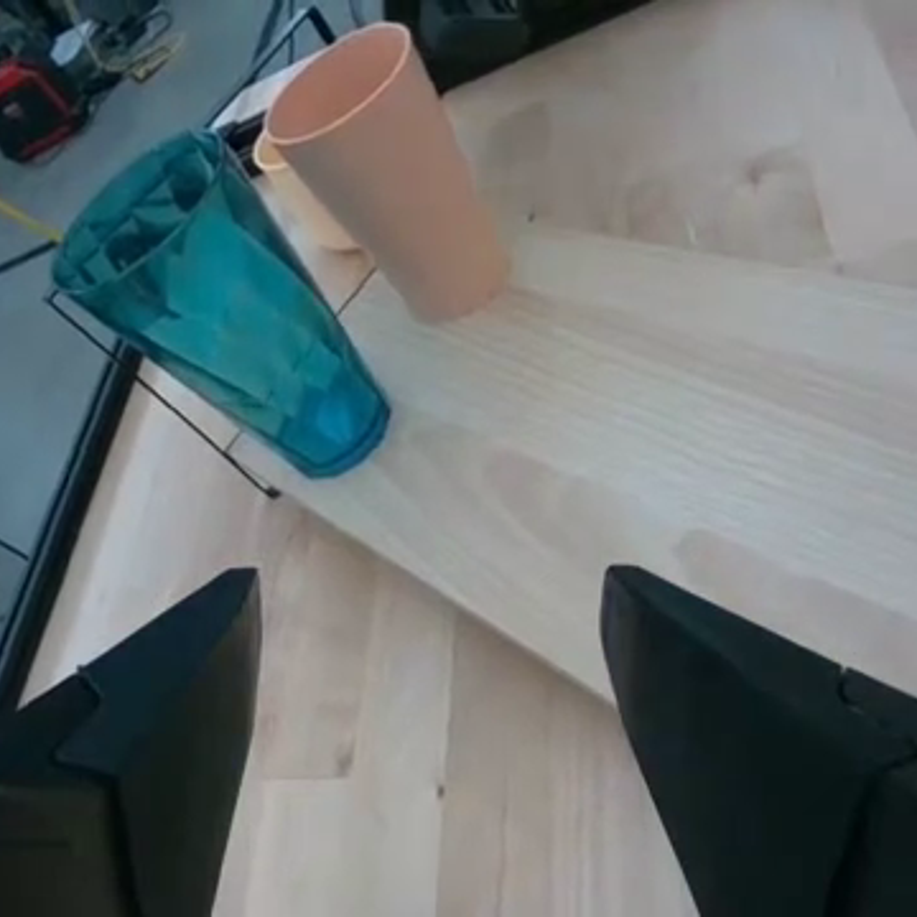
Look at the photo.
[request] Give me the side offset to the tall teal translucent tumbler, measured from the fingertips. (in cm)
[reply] 8 to the left
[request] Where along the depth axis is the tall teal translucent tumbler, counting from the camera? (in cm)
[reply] 31
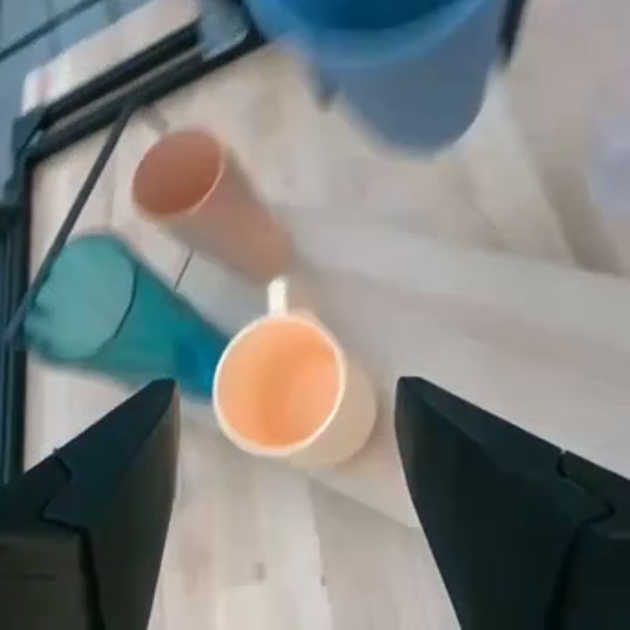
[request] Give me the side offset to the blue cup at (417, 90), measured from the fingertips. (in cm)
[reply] 5 to the right
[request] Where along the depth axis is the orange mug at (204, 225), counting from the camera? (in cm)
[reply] 40
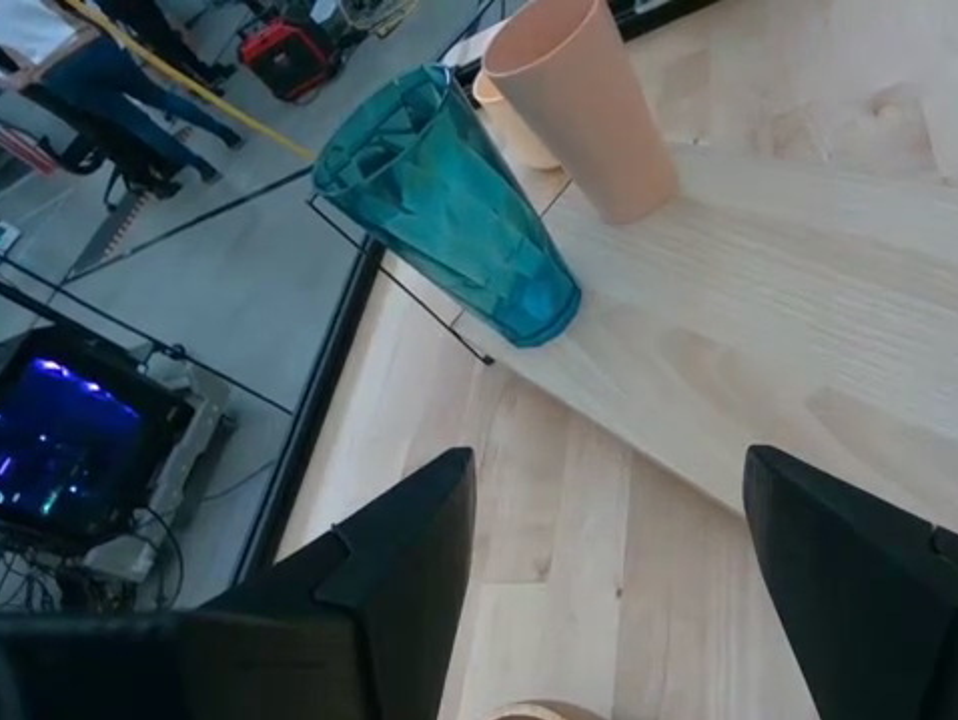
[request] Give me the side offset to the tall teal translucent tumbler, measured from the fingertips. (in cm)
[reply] 8 to the left
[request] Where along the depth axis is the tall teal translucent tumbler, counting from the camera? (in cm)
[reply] 30
